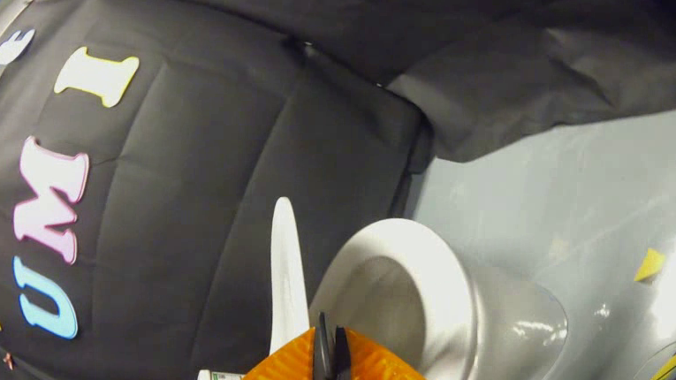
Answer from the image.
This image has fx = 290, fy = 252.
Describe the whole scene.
A white cup-like container lies on its side on a shiny grey surface, with a long white object with a rounded end beside it. Black fabric hangs behind them, decorated with pastel letters including a U, an M and an I. An orange, ridged shape and dark gripper tips show at the bottom edge, and there are bits of yellow on the right.
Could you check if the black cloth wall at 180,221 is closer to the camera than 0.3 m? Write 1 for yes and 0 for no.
0
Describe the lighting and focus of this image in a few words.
Brightly lit, slightly soft focus
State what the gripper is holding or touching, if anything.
The gripper's dark tips are at the bottom edge in front of an orange, ridged shape, but it isn't clear whether they are holding anything.
